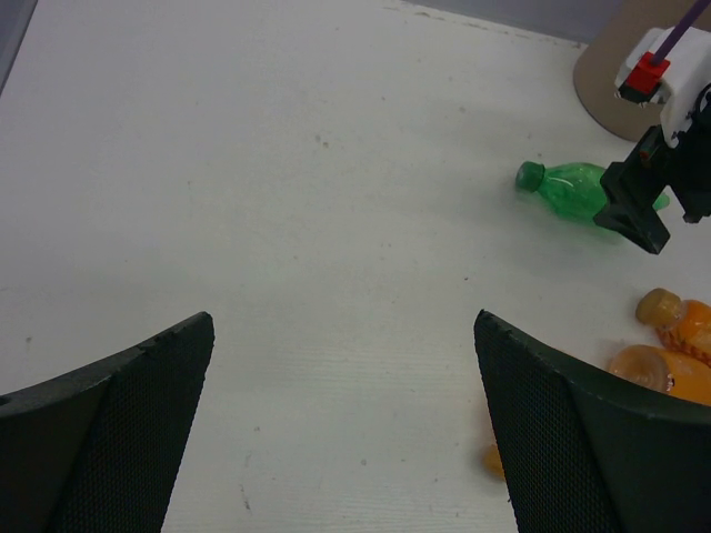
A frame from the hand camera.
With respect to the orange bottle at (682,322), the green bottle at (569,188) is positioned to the left in the frame.
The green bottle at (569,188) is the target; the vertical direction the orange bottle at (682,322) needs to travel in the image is up.
